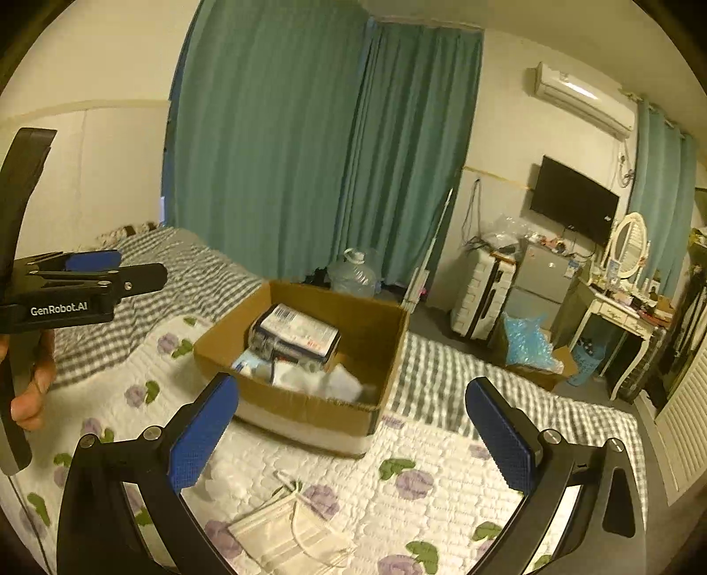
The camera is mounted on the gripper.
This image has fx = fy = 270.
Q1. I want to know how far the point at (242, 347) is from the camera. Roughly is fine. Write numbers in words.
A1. thirty-seven centimetres

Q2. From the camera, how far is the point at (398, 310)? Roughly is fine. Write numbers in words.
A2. thirty-eight centimetres

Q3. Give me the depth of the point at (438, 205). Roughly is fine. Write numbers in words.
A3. one hundred ninety-five centimetres

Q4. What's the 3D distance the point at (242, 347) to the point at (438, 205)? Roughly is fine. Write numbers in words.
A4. one hundred ninety-five centimetres

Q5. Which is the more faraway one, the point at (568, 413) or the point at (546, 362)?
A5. the point at (546, 362)

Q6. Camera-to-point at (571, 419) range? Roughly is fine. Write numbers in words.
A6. thirty-seven centimetres

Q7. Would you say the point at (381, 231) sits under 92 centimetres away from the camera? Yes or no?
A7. no

